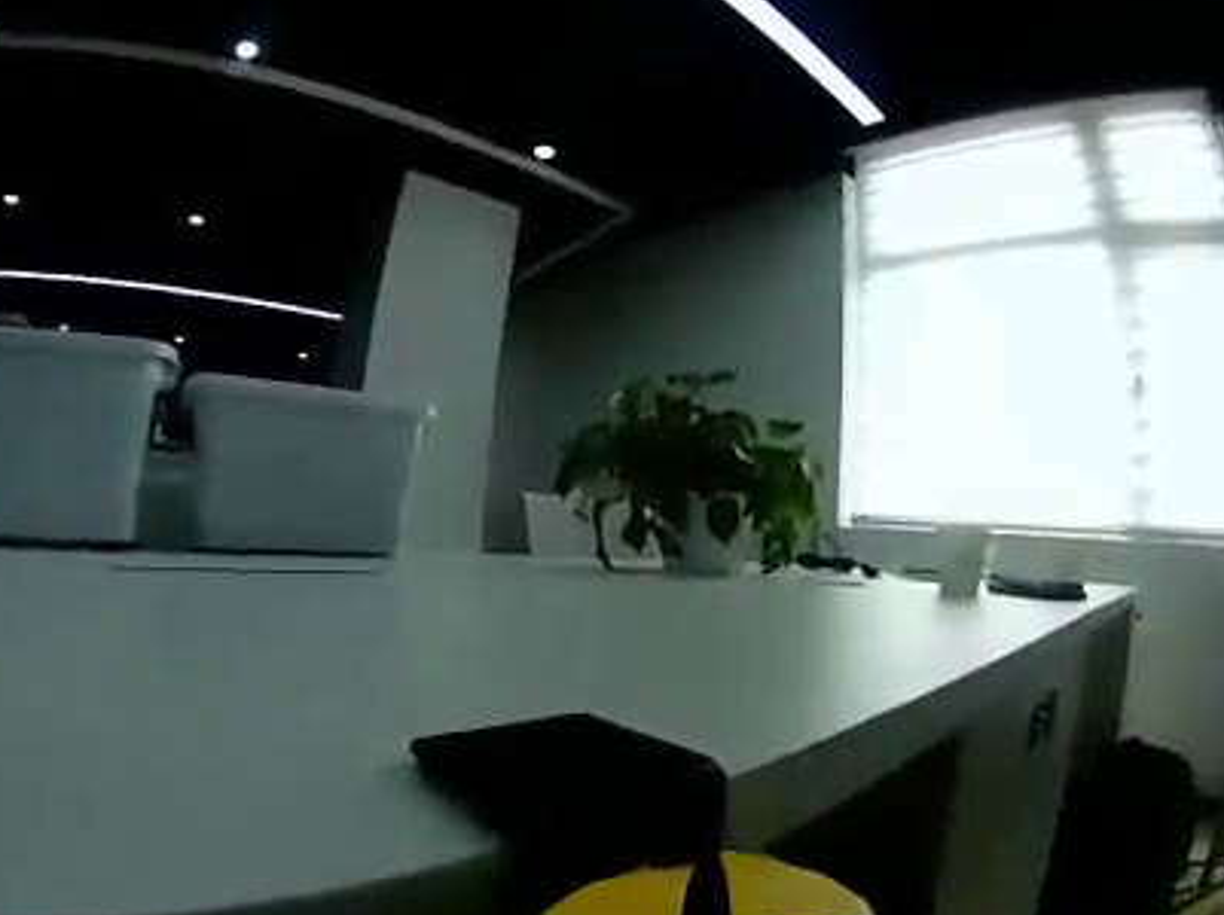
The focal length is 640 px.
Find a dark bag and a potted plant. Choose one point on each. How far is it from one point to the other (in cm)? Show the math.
Dark bag: at (1130, 803), depth ≈ 103.7 cm
Potted plant: at (697, 474), depth ≈ 98.2 cm
Gap in the image plane ≈ 111.3 cm
Depth gap = 103.7 − 98.2 = 5.5 cm
Total distance = √(gap in the image plane² + depth gap²) = √(111.3² + 5.5²) = 111.4 cm
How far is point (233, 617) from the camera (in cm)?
27.6
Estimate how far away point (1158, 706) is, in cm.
174.1
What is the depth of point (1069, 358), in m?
2.11
